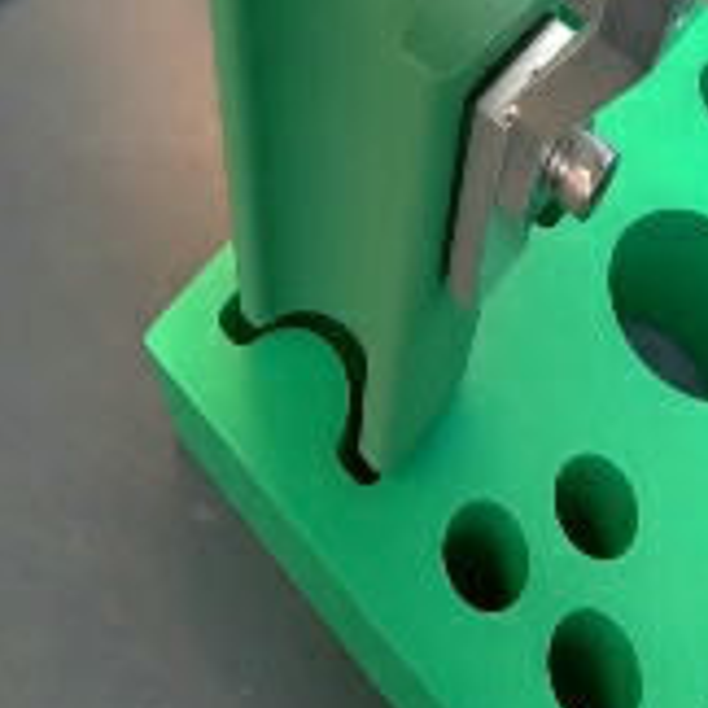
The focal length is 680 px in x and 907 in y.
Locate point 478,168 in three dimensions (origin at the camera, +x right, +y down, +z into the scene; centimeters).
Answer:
(2.1, -2.4, 11.5)

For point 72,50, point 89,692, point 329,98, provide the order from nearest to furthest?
point 329,98 → point 89,692 → point 72,50

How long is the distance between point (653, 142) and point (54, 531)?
0.746 ft

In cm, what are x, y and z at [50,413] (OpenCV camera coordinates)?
(-11.1, 1.6, 24.7)

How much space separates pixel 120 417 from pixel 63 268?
5.9 cm

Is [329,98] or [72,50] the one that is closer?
[329,98]

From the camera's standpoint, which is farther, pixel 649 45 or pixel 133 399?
pixel 133 399

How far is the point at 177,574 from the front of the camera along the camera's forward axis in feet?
0.74

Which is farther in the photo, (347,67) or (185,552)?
(185,552)

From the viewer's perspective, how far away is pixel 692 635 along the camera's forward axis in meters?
0.17

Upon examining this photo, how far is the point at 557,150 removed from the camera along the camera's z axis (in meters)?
0.11

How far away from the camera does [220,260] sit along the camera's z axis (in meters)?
0.21

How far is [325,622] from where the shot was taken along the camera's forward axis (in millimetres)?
222

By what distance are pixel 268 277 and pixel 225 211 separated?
10.5 centimetres

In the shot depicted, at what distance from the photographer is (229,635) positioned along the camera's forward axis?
22.0 cm

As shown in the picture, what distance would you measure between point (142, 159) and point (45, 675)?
0.524ft

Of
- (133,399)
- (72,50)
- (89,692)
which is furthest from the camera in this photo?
(72,50)

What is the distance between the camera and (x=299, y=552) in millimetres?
194

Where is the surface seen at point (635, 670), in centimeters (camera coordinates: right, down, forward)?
(6.8, 5.7, 17.1)

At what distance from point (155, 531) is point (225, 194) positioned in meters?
0.11

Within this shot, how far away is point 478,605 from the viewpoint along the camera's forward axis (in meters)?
0.22

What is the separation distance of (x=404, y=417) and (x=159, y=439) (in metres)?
0.11

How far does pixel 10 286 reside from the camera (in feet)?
0.88
